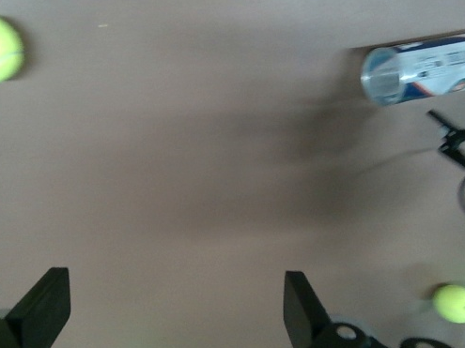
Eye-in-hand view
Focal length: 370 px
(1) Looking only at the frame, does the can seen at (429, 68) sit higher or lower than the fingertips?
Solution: Higher
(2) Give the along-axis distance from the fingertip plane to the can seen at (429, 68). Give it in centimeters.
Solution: 28.0 cm
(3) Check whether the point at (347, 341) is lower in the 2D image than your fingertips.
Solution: Yes
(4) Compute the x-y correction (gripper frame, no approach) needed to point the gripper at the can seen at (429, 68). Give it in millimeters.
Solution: Right: 283 mm, then up: 139 mm
